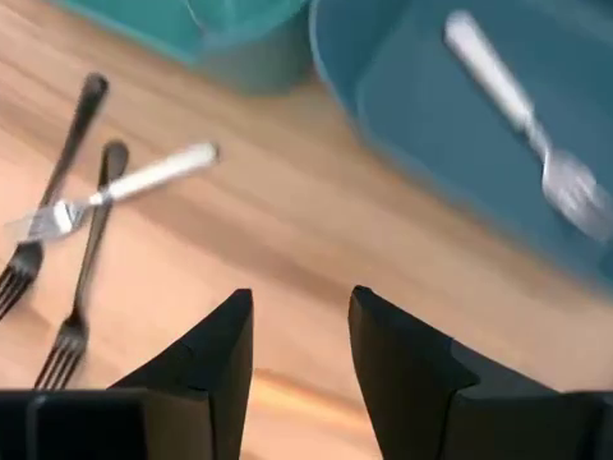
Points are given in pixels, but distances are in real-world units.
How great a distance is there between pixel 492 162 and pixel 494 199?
0.080 ft

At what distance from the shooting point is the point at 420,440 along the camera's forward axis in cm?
7.2

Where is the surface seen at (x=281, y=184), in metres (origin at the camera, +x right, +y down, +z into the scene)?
(-0.019, -0.032, 0.299)

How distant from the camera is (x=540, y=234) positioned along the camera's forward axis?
0.911 feet

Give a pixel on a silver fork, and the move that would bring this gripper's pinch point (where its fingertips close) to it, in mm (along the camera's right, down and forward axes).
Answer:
(525, 115), offset (139, -92, 169)

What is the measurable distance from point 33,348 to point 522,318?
0.356 meters

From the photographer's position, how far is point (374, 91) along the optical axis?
29.4cm

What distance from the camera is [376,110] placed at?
0.294m

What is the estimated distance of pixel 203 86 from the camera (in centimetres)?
30.8

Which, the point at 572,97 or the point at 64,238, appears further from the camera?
the point at 64,238

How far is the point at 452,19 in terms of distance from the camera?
28.9 cm

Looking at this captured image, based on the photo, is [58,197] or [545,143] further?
[58,197]

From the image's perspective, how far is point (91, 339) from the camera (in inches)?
11.90

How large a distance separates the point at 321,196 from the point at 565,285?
16.6 cm

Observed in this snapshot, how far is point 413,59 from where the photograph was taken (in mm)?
293

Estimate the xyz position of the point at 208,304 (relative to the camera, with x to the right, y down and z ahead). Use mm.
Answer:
(-71, 54, 297)

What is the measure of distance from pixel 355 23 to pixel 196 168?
0.473 ft
